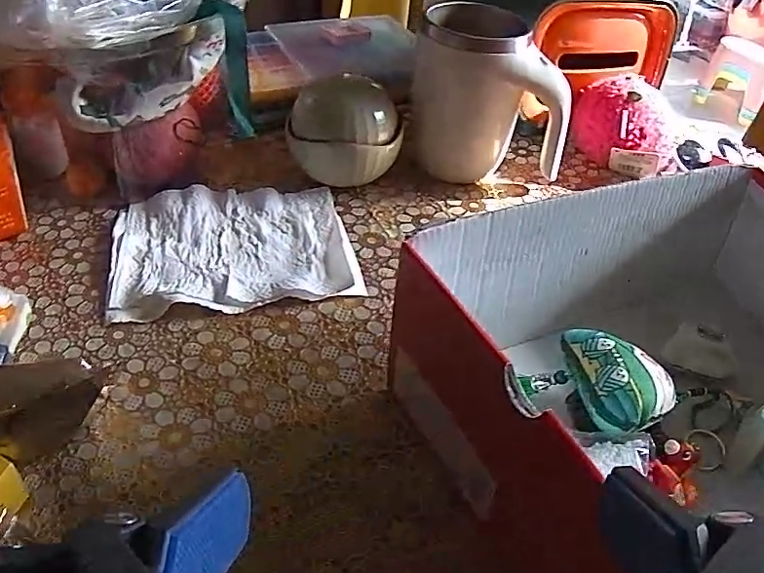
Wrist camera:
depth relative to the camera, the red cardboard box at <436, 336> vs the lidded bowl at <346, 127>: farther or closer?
Closer
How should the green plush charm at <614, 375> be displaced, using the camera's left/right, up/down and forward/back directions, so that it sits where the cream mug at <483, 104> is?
5.4 centimetres to the left; 19.1 centimetres up; 17.6 centimetres forward
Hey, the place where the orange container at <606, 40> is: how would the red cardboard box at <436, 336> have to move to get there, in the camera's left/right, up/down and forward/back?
16.4 centimetres to the right; 26.2 centimetres up; 28.7 centimetres forward
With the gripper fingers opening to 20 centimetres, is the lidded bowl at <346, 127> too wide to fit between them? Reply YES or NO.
NO
